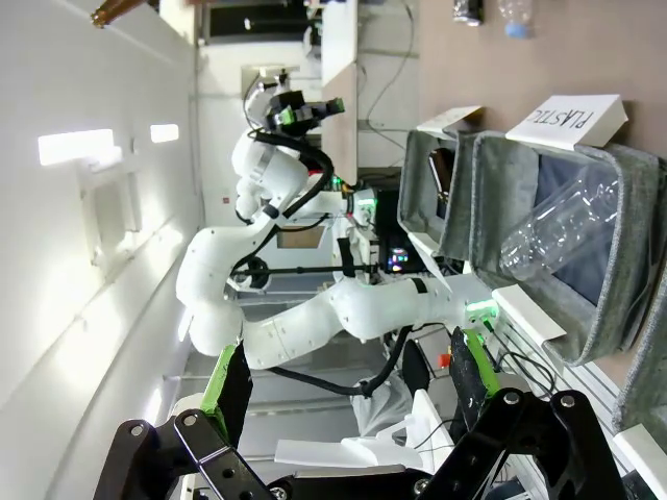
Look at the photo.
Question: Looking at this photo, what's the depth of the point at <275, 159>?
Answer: 78 centimeters

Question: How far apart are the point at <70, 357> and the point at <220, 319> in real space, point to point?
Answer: 187 centimeters

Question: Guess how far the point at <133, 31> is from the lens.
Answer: 286 centimeters

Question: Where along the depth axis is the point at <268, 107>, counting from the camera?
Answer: 69 centimeters

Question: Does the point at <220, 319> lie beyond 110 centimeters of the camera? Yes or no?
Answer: no

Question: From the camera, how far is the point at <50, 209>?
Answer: 183 centimeters

